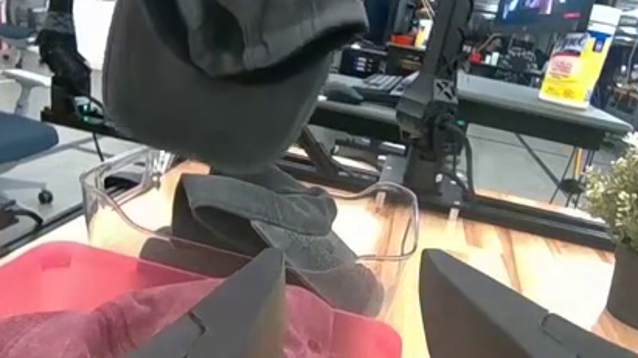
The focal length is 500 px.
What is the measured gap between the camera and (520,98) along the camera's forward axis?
108.9 centimetres

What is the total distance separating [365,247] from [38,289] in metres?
0.365

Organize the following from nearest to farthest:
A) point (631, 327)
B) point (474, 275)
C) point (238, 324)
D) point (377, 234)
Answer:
point (238, 324), point (474, 275), point (631, 327), point (377, 234)

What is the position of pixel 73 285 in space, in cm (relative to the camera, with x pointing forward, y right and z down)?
(35.2, -17.5, 7.7)

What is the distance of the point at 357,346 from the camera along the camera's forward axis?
31.5cm

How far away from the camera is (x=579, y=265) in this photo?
65.8 cm

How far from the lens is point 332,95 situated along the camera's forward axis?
3.768 ft

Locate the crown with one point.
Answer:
(221,58)

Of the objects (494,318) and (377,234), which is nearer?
(494,318)

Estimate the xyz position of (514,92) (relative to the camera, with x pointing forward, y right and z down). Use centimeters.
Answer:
(119.8, 46.2, -20.5)

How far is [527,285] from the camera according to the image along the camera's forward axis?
22.86 inches

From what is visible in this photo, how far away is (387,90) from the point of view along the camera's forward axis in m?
1.224

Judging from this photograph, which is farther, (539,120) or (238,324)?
(539,120)

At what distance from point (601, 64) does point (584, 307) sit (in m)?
0.732

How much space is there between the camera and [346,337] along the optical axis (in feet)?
1.033

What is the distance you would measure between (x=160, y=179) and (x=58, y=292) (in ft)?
1.179

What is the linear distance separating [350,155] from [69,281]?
64.8 cm

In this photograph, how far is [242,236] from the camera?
0.335 m

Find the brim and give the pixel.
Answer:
[273,233]
